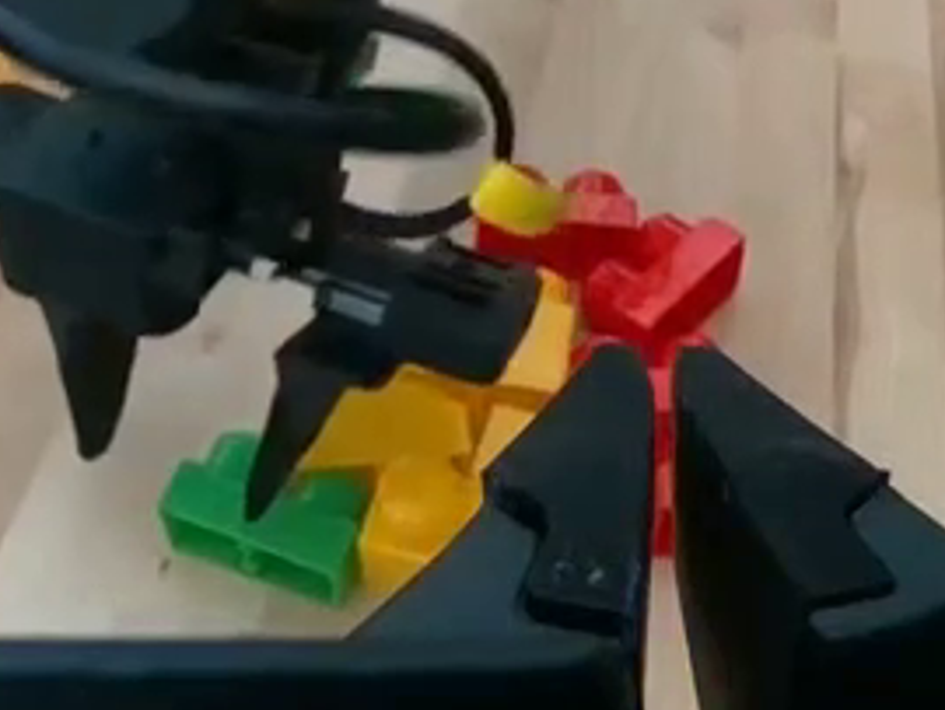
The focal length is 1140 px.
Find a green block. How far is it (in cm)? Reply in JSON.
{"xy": [292, 550], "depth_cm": 35.8}
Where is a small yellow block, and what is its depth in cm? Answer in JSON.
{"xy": [425, 505], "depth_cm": 35.0}
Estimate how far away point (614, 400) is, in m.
0.091
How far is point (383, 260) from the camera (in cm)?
30.3
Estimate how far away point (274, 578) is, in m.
0.374
